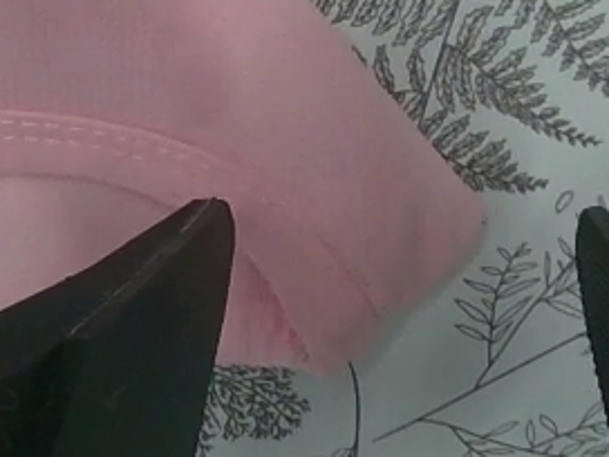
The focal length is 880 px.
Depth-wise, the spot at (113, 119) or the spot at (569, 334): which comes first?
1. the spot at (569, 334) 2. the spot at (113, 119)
2
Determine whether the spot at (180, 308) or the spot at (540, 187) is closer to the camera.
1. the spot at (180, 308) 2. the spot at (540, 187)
1
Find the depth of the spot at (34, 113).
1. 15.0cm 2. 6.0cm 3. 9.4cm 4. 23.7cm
1
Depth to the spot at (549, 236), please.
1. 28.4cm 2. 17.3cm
2
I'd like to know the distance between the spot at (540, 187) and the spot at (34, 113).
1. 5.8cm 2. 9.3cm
2
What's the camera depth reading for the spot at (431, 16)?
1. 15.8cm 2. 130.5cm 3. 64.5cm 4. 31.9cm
1
